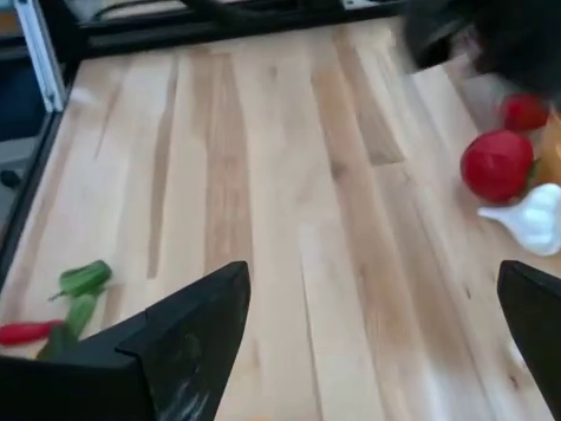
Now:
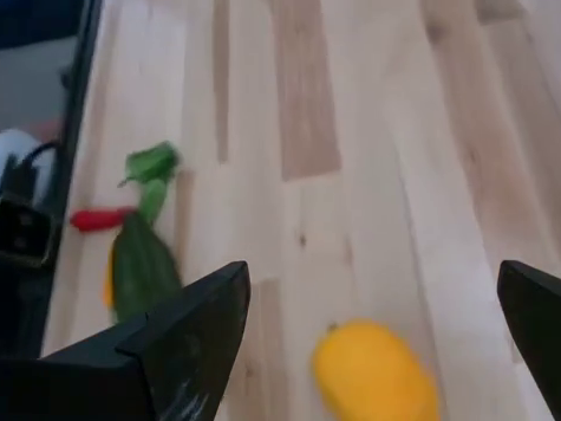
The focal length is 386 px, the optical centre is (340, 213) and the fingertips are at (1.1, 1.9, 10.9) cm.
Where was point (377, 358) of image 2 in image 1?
out of view
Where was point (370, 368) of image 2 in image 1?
out of view
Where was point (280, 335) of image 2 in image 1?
out of view
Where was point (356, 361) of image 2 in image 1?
out of view
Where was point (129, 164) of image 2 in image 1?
[61, 281]
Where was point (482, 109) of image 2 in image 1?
[371, 234]
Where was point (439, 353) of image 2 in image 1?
out of view
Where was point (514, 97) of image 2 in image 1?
[395, 225]
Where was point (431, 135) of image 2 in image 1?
[331, 255]
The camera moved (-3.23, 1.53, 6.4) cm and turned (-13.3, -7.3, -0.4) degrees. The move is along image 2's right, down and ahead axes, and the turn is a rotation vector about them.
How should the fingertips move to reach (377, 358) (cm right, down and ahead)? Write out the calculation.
In image 1: out of view, so can't triangulate
Estimated depth ~ 19.4 cm
Right of the camera = (x - centre x) * depth / focal length = (377 - 340) * 19.4 / 386 = 1.9 cm
Down from the camera = (y - centre y) * depth / focal length = (358 - 213) * 19.4 / 386 = 7.3 cm
Offset = (right, down, depth) - fingertips = (1.9, 7.3, 19.4) - (1.1, 1.9, 10.9) = (0.8, 5.4, 8.5) cm
Between the fingers? no
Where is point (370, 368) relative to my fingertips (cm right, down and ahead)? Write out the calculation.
In image 1: out of view, so can't triangulate
Estimated depth ~ 19.2 cm
Right of the camera = (x - centre x) * depth / focal length = (370 - 340) * 19.2 / 386 = 1.5 cm
Down from the camera = (y - centre y) * depth / focal length = (368 - 213) * 19.2 / 386 = 7.7 cm
Offset = (right, down, depth) - fingertips = (1.5, 7.7, 19.2) - (1.1, 1.9, 10.9) = (0.4, 5.8, 8.3) cm
Between the fingers? no
